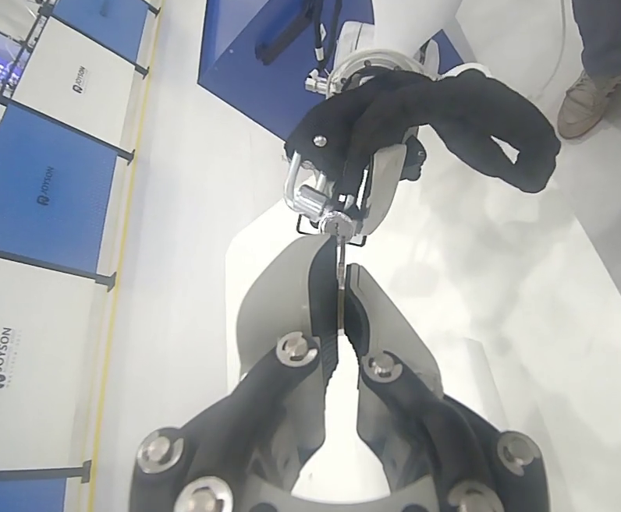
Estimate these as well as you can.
Q1. How much further from the camera does pixel x=541, y=231 appear to be than the lock near x=312, y=195?
A1. ~16.6 centimetres

Q2. Which is closer to where the photo was taken from, pixel x=496, y=272 or pixel x=122, y=185?
A2. pixel x=496, y=272

Q3. For this image, determine the depth of pixel x=570, y=284.
A3. ~33.9 centimetres

Q4. What is the depth value of pixel x=32, y=492?
A4. ~236.1 centimetres

